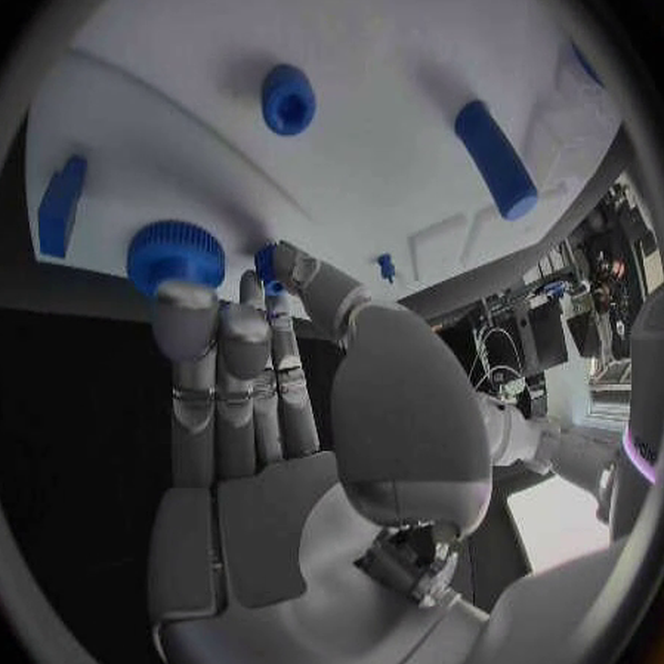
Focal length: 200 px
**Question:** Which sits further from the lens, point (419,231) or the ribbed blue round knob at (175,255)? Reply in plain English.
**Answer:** Of the ribbed blue round knob at (175,255) and point (419,231), the one sitting further away is point (419,231).

